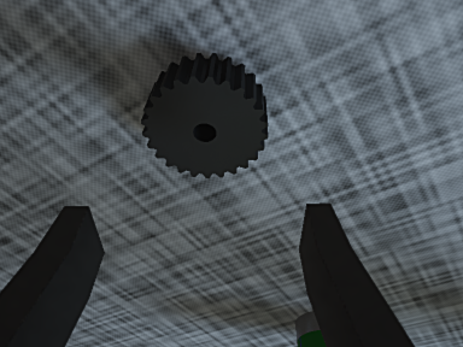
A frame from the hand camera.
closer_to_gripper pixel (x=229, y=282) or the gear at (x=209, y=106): the gear at (x=209, y=106)
